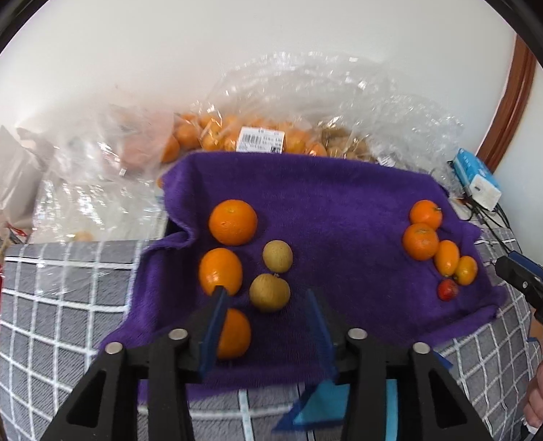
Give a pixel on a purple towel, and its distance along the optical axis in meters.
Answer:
(336, 215), 0.227 meters

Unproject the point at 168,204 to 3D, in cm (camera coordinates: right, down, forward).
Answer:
(-8.4, -1.4, 16.9)

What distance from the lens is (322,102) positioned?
292mm

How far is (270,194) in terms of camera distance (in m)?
0.233

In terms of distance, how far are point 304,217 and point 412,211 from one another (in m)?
0.137

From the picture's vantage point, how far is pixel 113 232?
17.3cm

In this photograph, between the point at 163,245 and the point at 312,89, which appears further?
the point at 312,89

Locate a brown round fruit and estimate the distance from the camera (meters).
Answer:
(269, 292), 0.144 meters

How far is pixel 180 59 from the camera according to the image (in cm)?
25.7

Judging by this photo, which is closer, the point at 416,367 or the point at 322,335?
the point at 416,367

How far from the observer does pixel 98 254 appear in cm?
15.8

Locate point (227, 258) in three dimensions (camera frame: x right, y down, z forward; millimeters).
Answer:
(-30, 26, 150)

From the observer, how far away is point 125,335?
94 millimetres

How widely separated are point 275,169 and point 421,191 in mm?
206

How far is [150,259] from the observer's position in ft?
0.432

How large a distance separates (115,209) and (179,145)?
0.439 feet

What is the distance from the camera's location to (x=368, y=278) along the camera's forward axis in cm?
18.1

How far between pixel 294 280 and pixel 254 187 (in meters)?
0.107

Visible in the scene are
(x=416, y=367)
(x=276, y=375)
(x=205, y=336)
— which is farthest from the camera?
(x=276, y=375)
